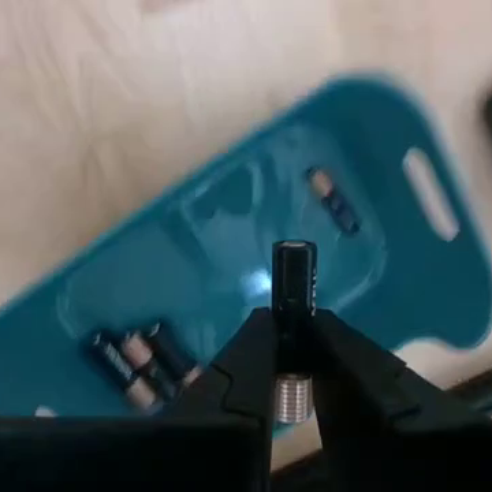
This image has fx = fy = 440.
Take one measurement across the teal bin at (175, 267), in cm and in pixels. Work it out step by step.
Actual size ≈ 17.2 cm
Edge pixels: (34, 284), (464, 202)
Apparent size = √((464 - 34)² + (284 - 202)²) = 438 px
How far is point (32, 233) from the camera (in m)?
0.222
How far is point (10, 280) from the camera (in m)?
0.226
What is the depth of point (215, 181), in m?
0.234
